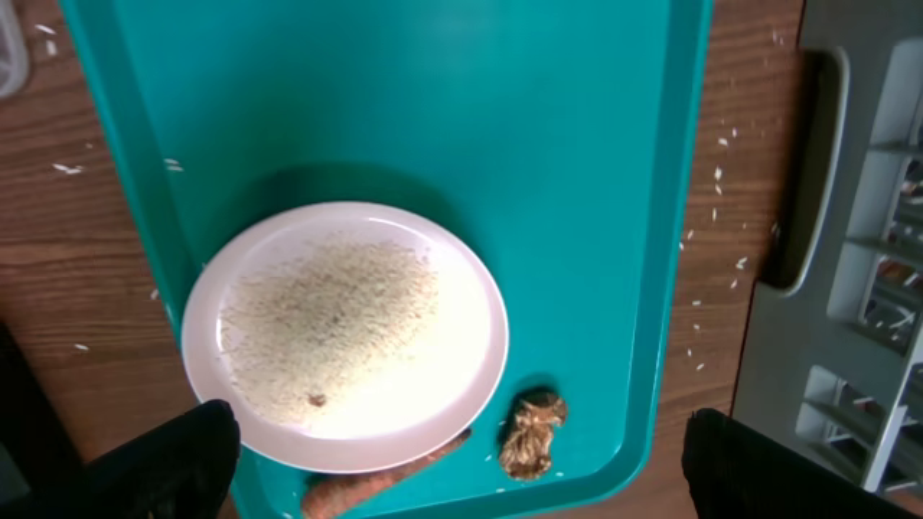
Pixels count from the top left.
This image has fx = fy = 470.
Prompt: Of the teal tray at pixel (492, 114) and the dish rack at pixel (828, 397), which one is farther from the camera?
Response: The dish rack.

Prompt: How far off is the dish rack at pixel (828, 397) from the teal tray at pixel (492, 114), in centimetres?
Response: Approximately 27.6 cm.

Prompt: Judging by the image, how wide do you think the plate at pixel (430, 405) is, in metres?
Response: Approximately 0.186 m.

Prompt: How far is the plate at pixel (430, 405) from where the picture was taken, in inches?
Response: Approximately 12.6 in.

